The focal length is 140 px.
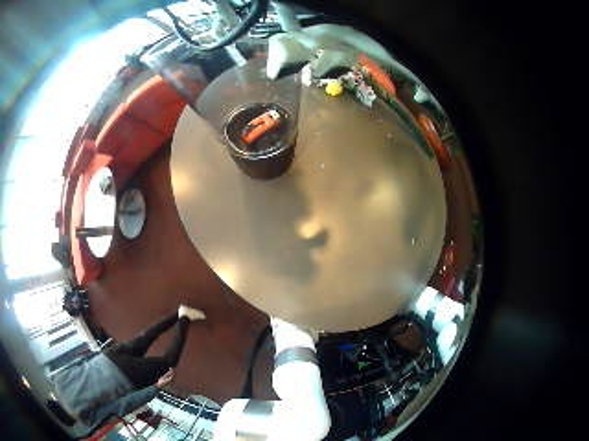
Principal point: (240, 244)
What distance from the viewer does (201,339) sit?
1370mm

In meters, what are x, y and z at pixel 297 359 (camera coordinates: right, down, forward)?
(0.107, 0.212, 0.194)

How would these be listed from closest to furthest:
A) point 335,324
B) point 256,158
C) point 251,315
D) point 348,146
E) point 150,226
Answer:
point 256,158 < point 348,146 < point 335,324 < point 251,315 < point 150,226

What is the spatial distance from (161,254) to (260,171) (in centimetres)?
147.7

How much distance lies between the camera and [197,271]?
127.8 cm

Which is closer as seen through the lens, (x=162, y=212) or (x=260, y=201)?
(x=260, y=201)

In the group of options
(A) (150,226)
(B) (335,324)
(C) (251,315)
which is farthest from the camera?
(A) (150,226)

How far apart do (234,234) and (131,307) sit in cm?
238.7

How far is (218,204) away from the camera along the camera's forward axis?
0.286 m

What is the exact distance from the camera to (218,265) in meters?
0.303

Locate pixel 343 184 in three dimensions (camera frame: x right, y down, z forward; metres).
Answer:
(0.205, -0.119, 0.216)

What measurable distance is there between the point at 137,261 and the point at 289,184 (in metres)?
1.898

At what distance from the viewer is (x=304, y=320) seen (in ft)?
0.870

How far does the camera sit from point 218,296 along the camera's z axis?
125.5 centimetres

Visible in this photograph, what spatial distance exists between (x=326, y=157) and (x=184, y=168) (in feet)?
1.044

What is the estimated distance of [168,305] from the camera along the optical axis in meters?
1.429

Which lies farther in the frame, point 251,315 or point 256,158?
point 251,315

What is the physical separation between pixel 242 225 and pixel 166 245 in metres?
1.310

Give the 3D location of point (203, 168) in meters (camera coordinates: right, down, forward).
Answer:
(-0.082, -0.176, 0.285)

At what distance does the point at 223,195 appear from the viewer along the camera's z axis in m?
0.281

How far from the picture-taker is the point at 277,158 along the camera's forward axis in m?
0.175

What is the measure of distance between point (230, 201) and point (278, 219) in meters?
0.105

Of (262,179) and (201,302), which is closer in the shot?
(262,179)
